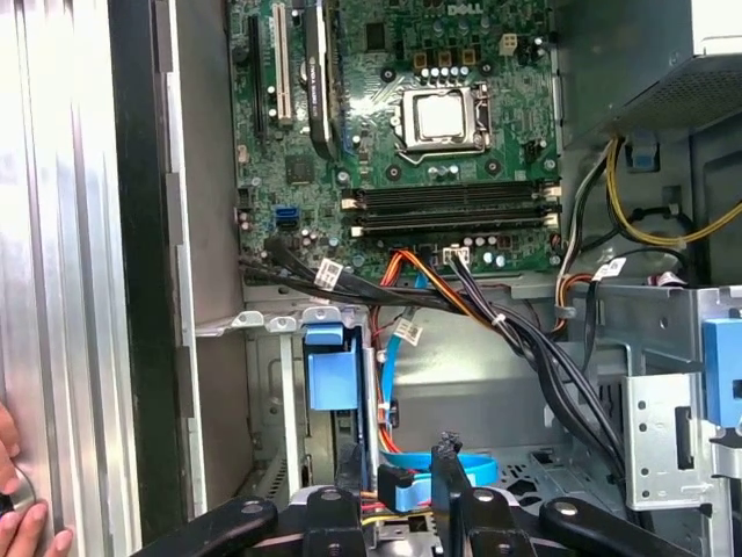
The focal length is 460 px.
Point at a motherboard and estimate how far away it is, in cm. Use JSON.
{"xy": [395, 118], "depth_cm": 34.5}
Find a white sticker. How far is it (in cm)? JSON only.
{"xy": [328, 273], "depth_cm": 27.9}
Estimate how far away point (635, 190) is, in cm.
35.5
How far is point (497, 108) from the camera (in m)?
0.346
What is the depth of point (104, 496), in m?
0.377
